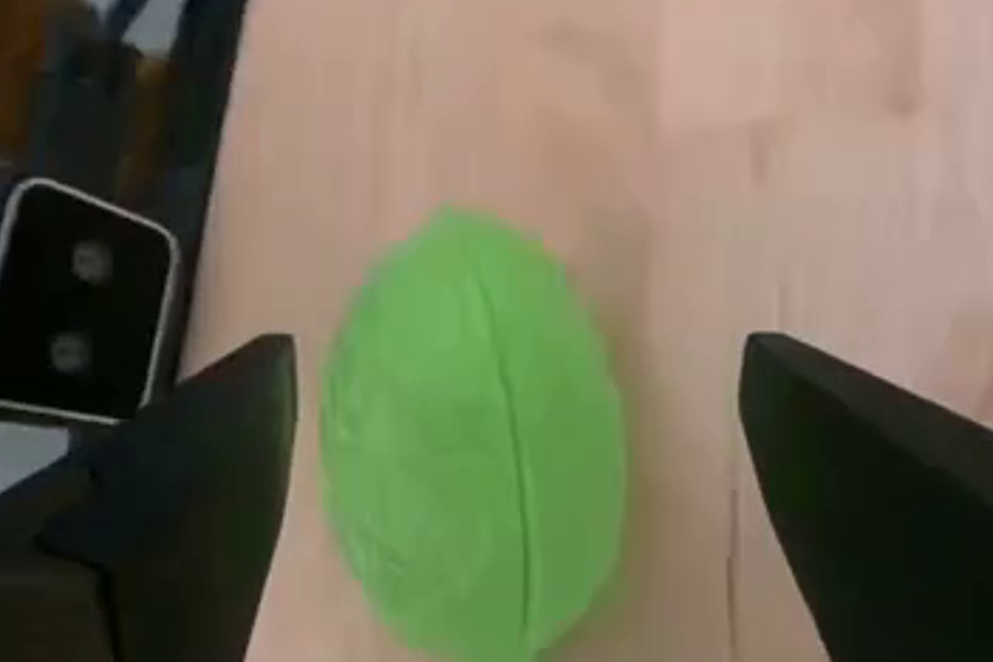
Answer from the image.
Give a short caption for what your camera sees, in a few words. Green oval object on wooden surface
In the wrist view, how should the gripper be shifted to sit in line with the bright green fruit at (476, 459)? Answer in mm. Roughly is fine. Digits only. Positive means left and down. (6, 21)
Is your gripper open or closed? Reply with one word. Open
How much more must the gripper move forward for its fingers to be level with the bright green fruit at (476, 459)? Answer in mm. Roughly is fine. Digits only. 12
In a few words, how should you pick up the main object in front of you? Grip its sides gently
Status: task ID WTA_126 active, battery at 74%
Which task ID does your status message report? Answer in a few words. WTA_126
